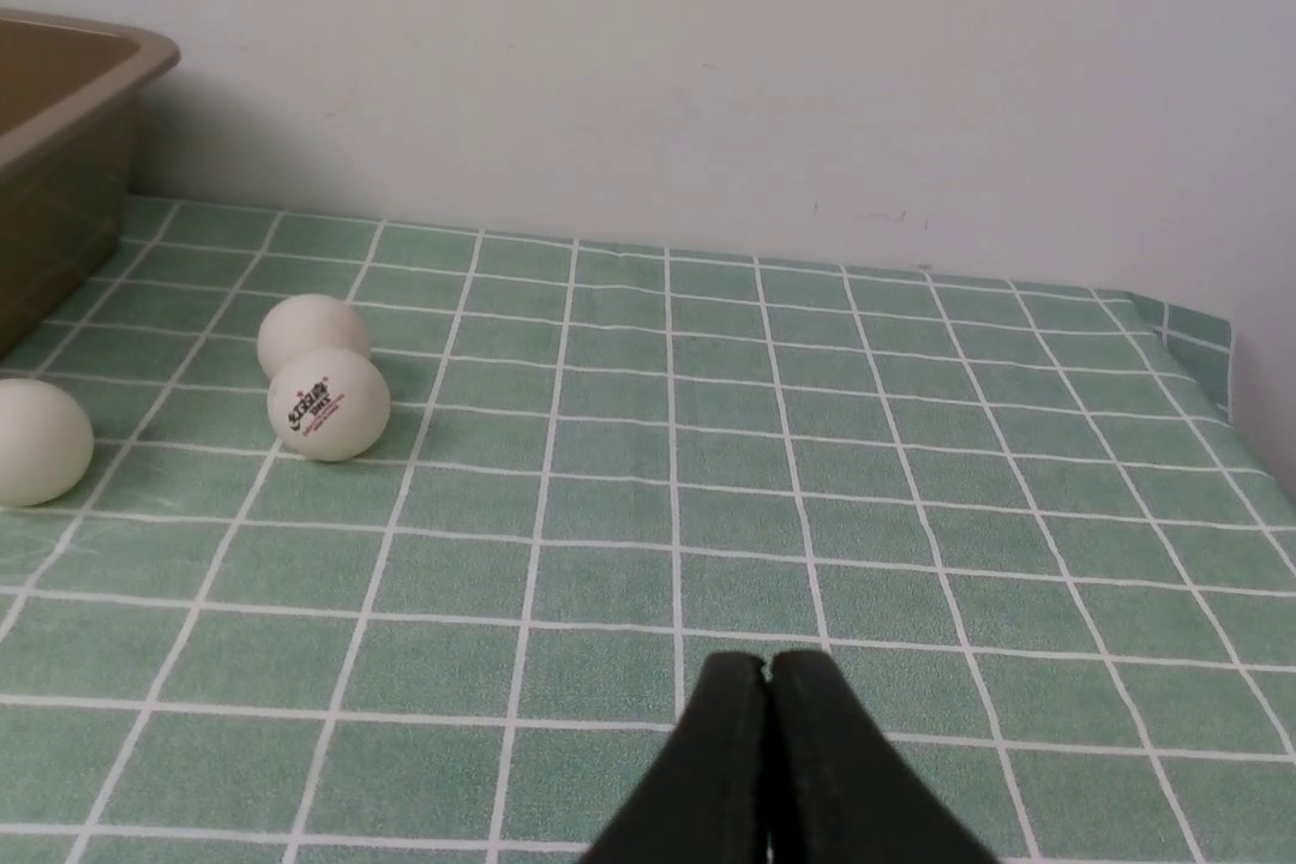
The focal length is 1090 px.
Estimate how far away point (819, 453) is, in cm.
43.2
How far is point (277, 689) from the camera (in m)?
0.30
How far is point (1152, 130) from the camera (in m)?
0.55
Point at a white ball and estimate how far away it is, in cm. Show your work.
Position in the image: (18, 442)
Edge pixels: (17, 379), (17, 505)
Span in pixels = 505 - 379 = 126 px
Physical span ~ 3.9 cm
Depth = focal length * physical span / span in pixels = 1090 * 3.9 / 126 = 33.7 cm
